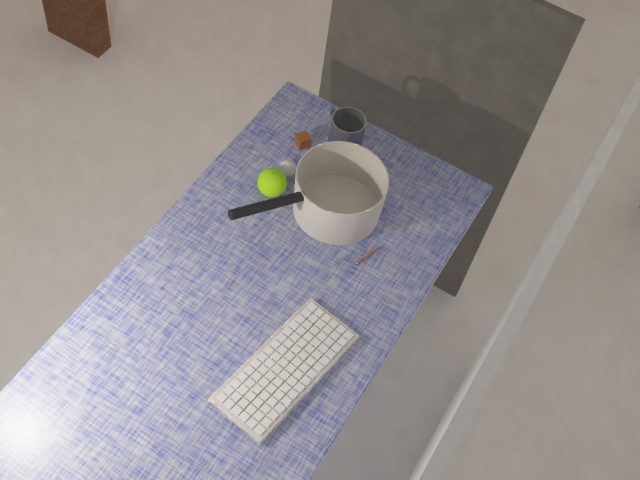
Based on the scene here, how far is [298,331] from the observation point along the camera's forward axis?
167.4 cm

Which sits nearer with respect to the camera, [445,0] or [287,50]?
[445,0]

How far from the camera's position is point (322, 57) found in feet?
10.81

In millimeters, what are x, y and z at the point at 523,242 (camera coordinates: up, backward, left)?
(-9, -2887, -699)

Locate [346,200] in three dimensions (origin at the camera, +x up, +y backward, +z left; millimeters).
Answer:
(89, -1888, -60)

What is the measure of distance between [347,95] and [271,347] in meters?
0.93

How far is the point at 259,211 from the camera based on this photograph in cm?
169.7

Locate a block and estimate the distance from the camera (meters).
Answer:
[302, 140], 1.942 meters

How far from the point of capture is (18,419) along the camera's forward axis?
5.024 feet

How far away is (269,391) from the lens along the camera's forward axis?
1.59m

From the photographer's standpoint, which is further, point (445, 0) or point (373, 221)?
point (445, 0)

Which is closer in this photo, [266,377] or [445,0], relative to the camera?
[266,377]

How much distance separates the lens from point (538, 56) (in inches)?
75.08

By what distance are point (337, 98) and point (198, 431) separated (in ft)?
3.73

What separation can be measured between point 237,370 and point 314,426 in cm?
18.2

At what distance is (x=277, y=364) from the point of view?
1628 mm

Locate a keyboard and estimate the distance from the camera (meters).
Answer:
[283, 370], 1.623 meters

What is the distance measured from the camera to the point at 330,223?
5.764ft

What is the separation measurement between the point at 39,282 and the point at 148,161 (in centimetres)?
57.9
